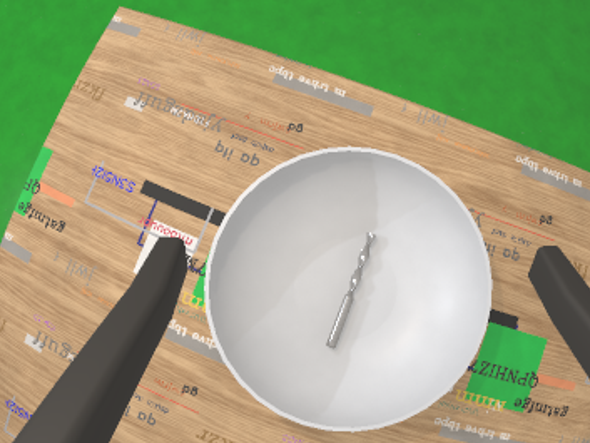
1. If I'm looking through this camera, how far away is the bowl at (x=306, y=280)?
(A) 17.1 centimetres
(B) 24.6 centimetres
(C) 35.3 centimetres
(C) 35.3 centimetres
2. If I'm looking through this camera, how far away is the spot at (x=203, y=54)?
(A) 26.5 centimetres
(B) 38.7 centimetres
(C) 56.5 centimetres
(B) 38.7 centimetres
3. If I'm looking through this camera, how far away is the spot at (x=0, y=346)?
(A) 10.8 centimetres
(B) 19.5 centimetres
(C) 35.2 centimetres
(C) 35.2 centimetres
4. If I'm looking through this camera, how far away is the spot at (x=159, y=193)?
(A) 75.2 centimetres
(B) 153.0 centimetres
(C) 36.9 centimetres
(C) 36.9 centimetres
5. If I'm looking through this camera, how far away is the spot at (x=181, y=66)?
(A) 132.9 centimetres
(B) 20.8 centimetres
(C) 38.6 centimetres
(D) 71.6 centimetres
(C) 38.6 centimetres
6. If I'm looking through this camera, how far away is the spot at (x=490, y=423)?
(A) 33.4 centimetres
(B) 57.2 centimetres
(A) 33.4 centimetres
7. Would you say the spot at (x=219, y=286) is behind the spot at (x=159, y=147), depth-wise, from the camera's view?
(A) Yes
(B) No
(B) No
